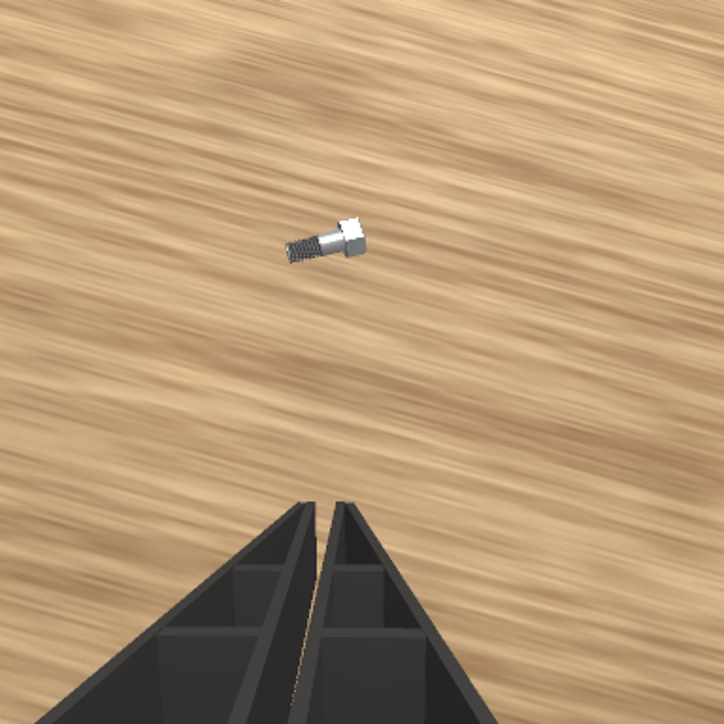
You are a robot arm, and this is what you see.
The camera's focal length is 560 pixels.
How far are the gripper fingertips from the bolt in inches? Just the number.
4.7
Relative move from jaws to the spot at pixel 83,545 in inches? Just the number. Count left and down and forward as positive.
[3.2, 1.5, 2.6]
